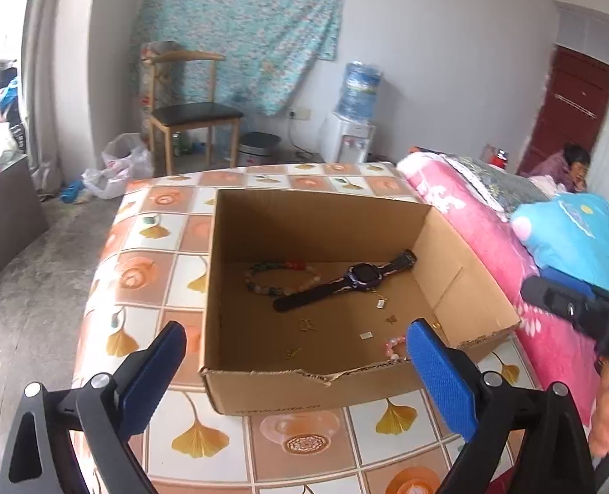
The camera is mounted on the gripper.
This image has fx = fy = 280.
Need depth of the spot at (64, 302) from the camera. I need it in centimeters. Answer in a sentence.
Seen from the camera, the spot at (64, 302) lies at a depth of 70.5 centimeters.
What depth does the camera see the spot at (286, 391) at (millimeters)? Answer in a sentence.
In camera coordinates, the spot at (286, 391) has a depth of 176 millimeters.
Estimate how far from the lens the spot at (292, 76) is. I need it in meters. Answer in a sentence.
From the lens, the spot at (292, 76) is about 1.602 meters away.
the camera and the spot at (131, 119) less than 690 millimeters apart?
No
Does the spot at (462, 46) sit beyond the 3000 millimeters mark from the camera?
No
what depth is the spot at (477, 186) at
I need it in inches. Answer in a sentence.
The spot at (477, 186) sits 27.0 inches from the camera.
